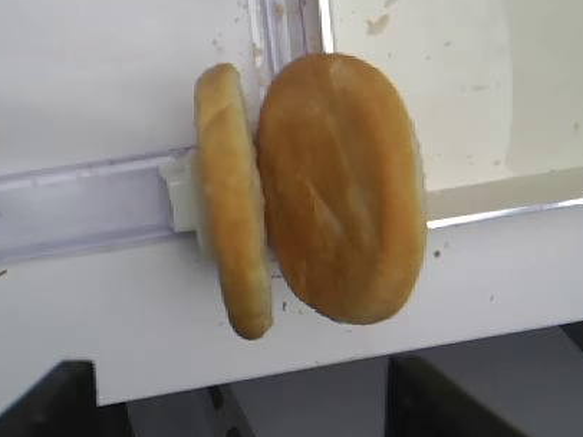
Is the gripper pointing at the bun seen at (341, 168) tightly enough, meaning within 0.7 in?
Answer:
No
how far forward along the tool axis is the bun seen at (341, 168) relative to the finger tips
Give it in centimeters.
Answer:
11.0 cm
